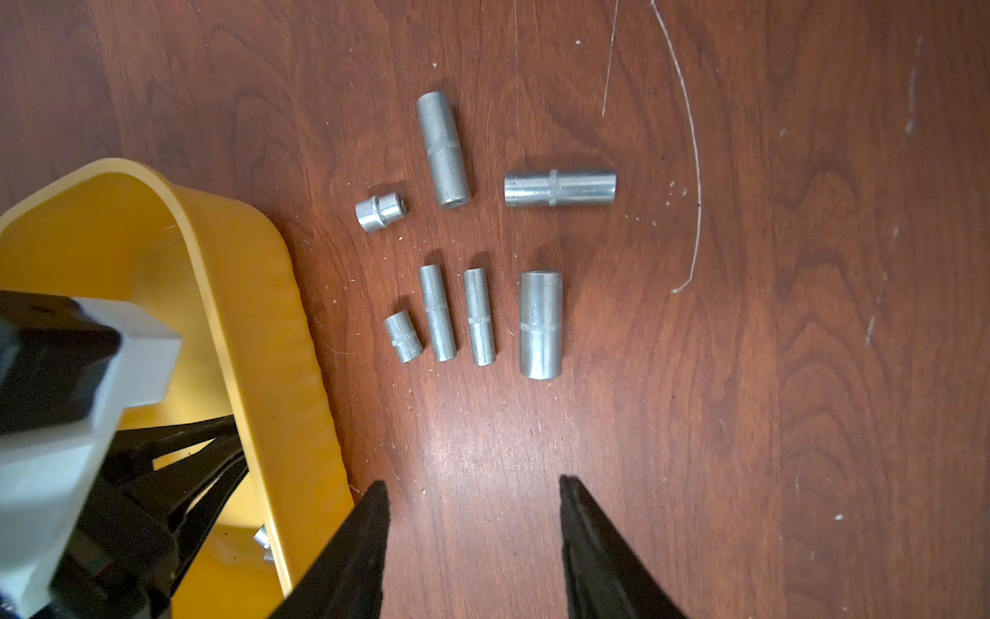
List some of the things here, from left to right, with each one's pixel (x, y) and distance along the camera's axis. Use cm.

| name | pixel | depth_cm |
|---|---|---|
| yellow plastic bin | [214, 269] | 15.2 |
| silver metal socket | [374, 213] | 17.4 |
| silver metal socket | [405, 340] | 18.1 |
| silver metal socket | [434, 298] | 17.6 |
| silver metal socket | [442, 145] | 16.0 |
| silver metal socket | [480, 330] | 17.1 |
| silver metal socket | [541, 292] | 15.2 |
| silver metal socket | [554, 188] | 15.0 |

